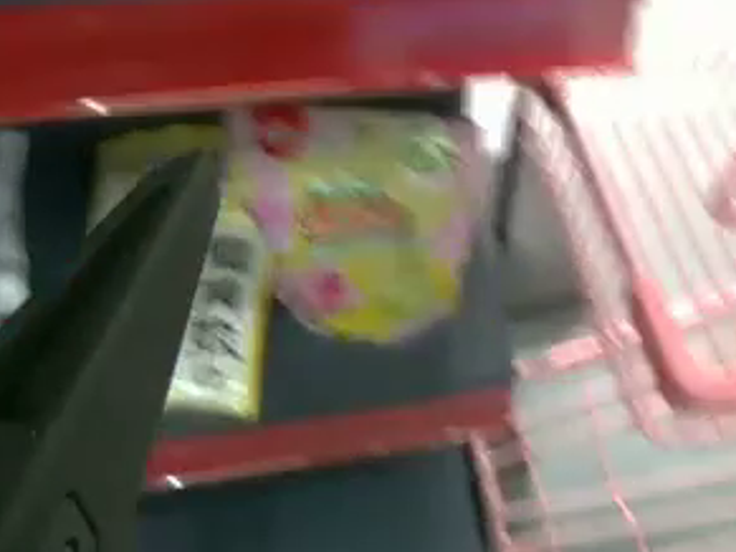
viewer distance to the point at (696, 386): 17.1 in
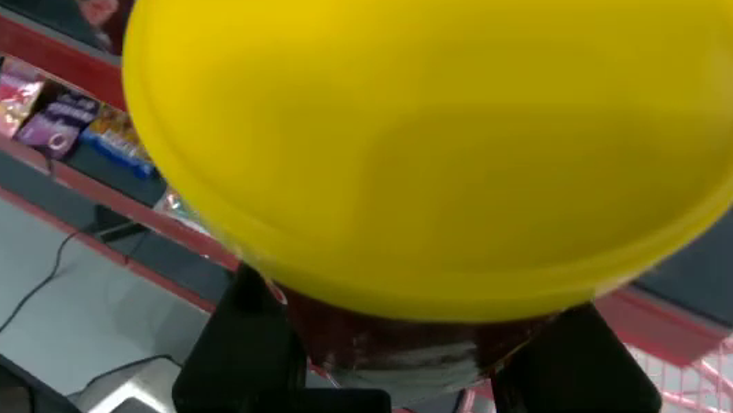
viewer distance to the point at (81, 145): 31.5 in
